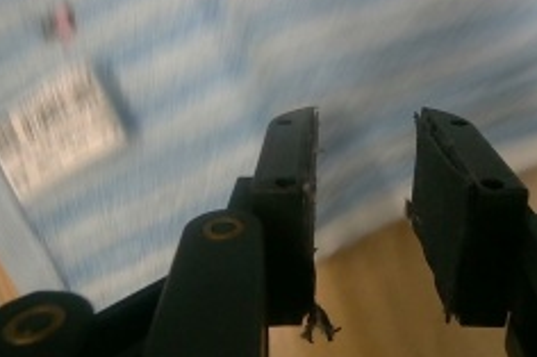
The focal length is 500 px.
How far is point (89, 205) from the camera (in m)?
0.155
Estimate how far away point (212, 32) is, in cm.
16.0
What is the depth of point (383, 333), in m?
0.154
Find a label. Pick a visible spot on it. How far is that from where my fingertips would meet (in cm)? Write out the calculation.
Where the fingertips would meet: at (356, 158), depth ~ 11.2 cm
Label: at (51, 130), depth ~ 15.6 cm
Forward = object depth - fingertip depth = 15.6 - 11.2 = 4.4 cm
Right of the fingertips ~ -9.3 cm
Down from the fingertips ~ -0.6 cm
Distance = sqrt(forward**2 + right**2 + down**2) = sqrt(4.4**2 + (-9.3)**2 + (-0.6)**2) = 10.3 cm
